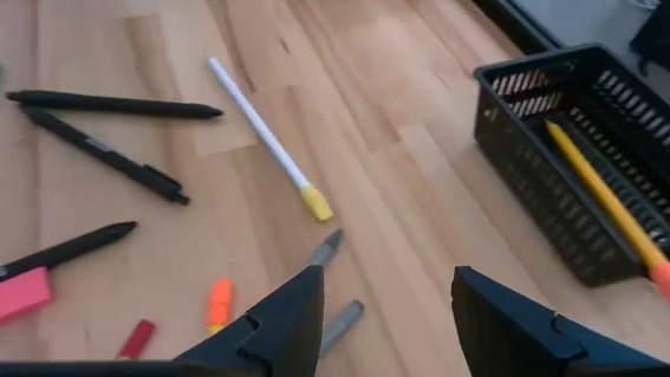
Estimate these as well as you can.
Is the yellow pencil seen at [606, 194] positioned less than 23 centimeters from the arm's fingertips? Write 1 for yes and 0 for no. 1
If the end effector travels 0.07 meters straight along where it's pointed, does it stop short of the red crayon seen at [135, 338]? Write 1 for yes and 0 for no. 0
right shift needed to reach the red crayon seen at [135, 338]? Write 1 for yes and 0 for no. 0
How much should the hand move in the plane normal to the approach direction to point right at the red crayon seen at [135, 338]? left by 11.9 centimeters, then down by 6.6 centimeters
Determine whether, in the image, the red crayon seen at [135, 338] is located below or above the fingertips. below
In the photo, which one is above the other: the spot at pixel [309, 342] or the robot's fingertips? the robot's fingertips
